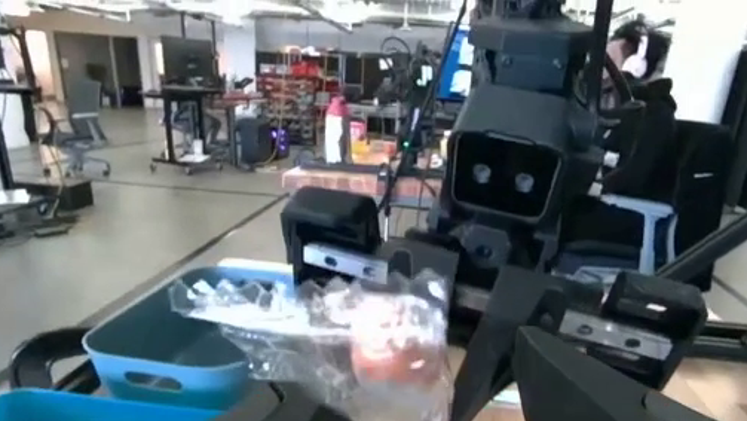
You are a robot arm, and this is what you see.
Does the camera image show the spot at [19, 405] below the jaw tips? Yes
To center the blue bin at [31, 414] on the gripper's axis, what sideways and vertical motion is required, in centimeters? Left 27.4 centimeters, down 15.7 centimeters
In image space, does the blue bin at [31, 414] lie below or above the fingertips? Below
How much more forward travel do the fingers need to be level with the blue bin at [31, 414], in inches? About 7.4 inches
